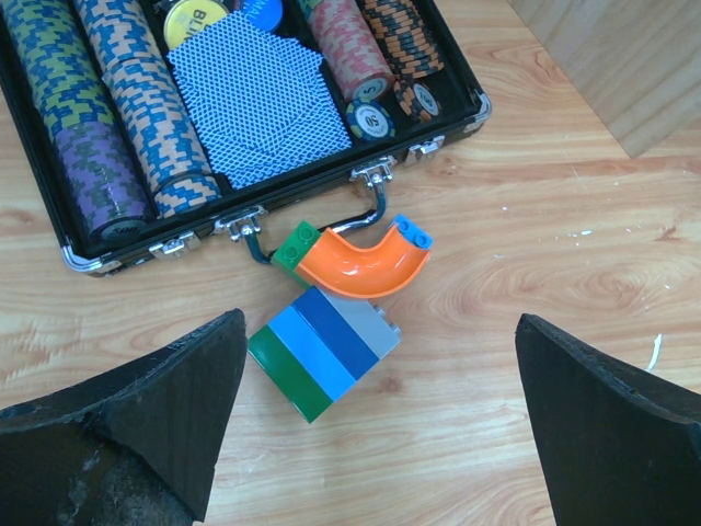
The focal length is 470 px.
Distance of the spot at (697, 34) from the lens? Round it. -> 29 cm.
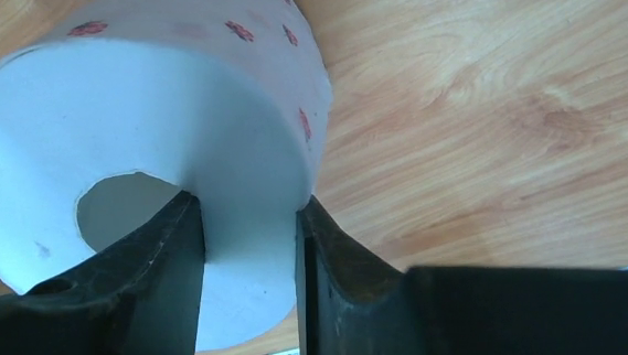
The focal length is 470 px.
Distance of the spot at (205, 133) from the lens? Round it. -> 12 cm.
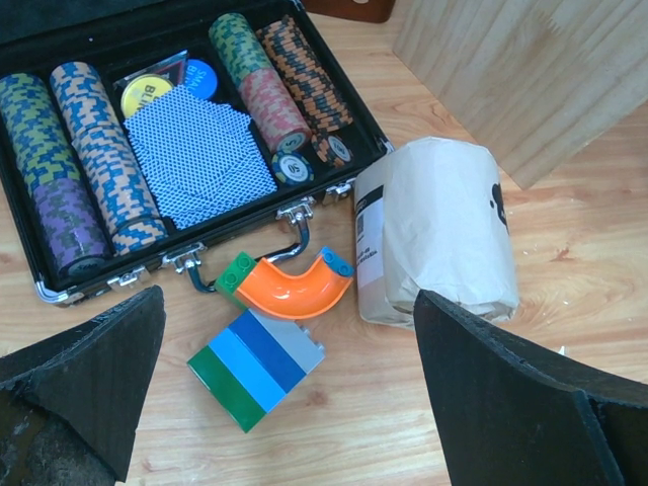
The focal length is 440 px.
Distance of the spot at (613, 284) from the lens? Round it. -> 42 cm.
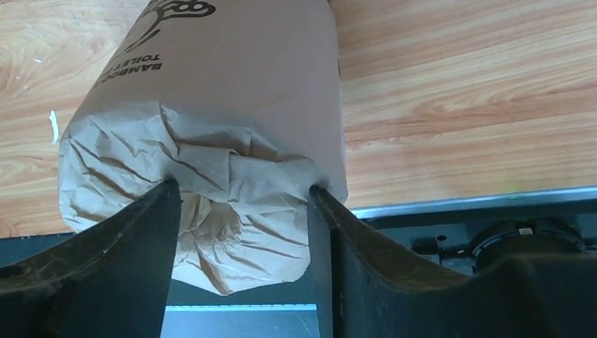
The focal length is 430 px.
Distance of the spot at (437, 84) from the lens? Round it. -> 24 cm.
